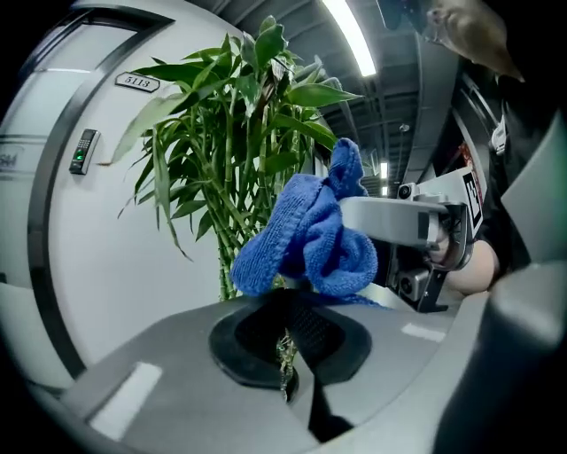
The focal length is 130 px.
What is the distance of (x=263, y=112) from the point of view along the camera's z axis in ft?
0.813

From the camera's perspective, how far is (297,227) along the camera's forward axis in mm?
70

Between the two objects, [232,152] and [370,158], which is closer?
[232,152]

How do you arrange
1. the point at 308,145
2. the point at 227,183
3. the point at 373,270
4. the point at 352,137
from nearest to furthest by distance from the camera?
the point at 373,270
the point at 227,183
the point at 308,145
the point at 352,137

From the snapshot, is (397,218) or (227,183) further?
(227,183)

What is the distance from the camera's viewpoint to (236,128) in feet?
0.939

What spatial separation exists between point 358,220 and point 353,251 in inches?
0.93

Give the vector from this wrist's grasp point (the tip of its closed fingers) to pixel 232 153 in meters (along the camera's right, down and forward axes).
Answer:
(-0.132, -0.230, 0.188)

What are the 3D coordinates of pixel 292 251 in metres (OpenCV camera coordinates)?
(0.006, 0.015, 0.073)

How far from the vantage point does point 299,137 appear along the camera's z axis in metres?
0.329

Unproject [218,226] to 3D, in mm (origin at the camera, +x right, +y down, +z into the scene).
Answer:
(-165, 4, 324)

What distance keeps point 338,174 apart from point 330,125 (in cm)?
310.3

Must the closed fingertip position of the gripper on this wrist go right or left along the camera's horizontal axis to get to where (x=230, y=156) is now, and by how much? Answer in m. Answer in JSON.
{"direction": "left", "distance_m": 0.129}

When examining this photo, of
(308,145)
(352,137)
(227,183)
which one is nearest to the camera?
(227,183)

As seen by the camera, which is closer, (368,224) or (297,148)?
(368,224)

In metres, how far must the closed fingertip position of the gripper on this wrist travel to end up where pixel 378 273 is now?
0.114

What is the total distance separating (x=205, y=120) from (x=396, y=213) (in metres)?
0.435

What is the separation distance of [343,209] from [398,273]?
0.387 ft

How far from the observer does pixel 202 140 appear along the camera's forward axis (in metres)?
0.286

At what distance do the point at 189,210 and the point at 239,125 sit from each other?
28.4cm

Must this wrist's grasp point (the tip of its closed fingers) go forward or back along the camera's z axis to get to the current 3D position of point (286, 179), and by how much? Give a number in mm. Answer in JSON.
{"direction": "forward", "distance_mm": 219}

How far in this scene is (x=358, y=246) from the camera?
72 millimetres

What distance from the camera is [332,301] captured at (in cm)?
6.7

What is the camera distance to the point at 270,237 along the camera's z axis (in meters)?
0.066

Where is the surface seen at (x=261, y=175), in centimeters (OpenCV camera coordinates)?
(-4.3, -10.3, 26.5)

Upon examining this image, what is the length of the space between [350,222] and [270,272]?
0.062m

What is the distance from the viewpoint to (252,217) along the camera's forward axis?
315mm
